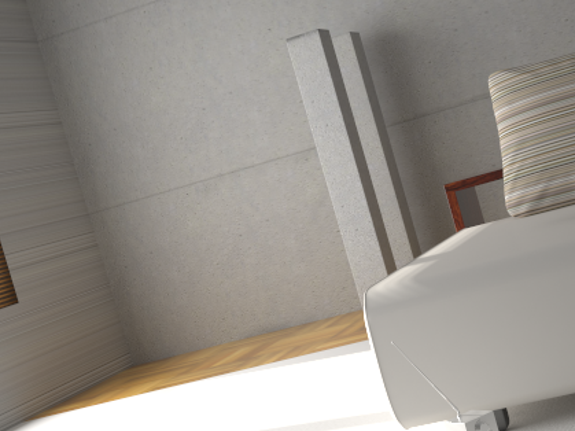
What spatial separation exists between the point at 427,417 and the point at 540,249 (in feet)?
2.00

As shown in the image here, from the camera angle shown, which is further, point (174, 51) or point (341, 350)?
point (174, 51)

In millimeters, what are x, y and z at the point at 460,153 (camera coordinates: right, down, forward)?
(1078, -390, 7503)

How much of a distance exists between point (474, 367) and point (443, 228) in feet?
13.5

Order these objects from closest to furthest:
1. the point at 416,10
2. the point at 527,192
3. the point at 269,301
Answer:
1. the point at 527,192
2. the point at 416,10
3. the point at 269,301

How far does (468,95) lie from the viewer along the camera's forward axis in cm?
744

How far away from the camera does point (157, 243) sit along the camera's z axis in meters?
8.30

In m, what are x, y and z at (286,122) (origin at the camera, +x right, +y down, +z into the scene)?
(0.00, -0.60, 7.88)

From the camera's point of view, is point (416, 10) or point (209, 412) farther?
point (416, 10)

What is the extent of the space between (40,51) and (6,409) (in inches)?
103

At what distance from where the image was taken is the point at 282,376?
599 cm

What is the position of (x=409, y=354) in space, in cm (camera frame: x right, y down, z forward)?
(36, 41, 358)

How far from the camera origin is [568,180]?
4.60 meters

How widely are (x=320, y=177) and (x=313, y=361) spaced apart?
193 cm

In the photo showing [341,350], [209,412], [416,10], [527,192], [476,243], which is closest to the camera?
[476,243]

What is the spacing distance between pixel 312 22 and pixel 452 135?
1.15m

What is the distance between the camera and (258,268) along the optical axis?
8.07m

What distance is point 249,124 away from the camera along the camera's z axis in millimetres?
7966

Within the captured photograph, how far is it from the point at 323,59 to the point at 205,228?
1861mm

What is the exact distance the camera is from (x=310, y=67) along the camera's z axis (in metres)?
6.78

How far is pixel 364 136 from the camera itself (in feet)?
24.1

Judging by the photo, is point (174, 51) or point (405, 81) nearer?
point (405, 81)

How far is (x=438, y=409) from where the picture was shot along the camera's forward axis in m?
3.57
